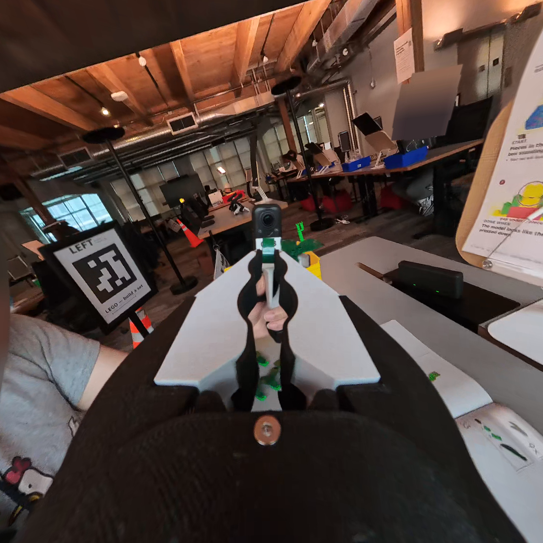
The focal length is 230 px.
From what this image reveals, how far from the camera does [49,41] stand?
6.575 ft

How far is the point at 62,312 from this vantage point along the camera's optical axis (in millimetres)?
1884

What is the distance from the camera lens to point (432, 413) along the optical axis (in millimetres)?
57

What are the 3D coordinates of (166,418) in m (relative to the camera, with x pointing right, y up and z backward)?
(-0.026, -0.036, -0.056)

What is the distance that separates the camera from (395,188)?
108.86 inches

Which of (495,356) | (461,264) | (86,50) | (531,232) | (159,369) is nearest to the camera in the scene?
(159,369)

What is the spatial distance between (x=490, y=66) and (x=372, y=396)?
8.00 meters

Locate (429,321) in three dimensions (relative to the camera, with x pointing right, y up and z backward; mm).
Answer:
(309, -98, -445)

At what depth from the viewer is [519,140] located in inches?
11.67

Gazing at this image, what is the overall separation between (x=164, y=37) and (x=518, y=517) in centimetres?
332.7

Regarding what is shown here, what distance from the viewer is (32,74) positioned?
81.47 inches

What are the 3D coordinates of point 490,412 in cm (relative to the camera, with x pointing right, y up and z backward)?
(27.1, -17.4, -28.2)

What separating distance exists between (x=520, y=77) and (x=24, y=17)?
27.022ft

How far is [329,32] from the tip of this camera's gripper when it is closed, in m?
5.87

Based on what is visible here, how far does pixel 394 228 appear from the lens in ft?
8.77

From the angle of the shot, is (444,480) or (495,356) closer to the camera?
(444,480)

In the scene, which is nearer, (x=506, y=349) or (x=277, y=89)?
(x=506, y=349)

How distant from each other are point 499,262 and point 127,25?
128.16 inches

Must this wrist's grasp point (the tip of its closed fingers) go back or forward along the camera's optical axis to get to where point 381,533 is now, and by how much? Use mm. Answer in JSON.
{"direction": "back", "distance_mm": 116}

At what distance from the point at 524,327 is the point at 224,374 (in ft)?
1.72

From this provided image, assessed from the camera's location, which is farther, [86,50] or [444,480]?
[86,50]

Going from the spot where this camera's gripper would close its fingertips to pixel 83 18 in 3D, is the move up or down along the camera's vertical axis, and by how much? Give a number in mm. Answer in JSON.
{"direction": "up", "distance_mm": 2204}

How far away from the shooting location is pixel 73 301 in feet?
6.33

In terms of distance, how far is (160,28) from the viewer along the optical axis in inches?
83.04

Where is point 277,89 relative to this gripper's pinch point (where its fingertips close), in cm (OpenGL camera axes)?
(7.5, 227.5, -271.5)

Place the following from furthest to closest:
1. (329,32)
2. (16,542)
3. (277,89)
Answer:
(329,32) > (277,89) > (16,542)

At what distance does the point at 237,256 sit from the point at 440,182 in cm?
198.9
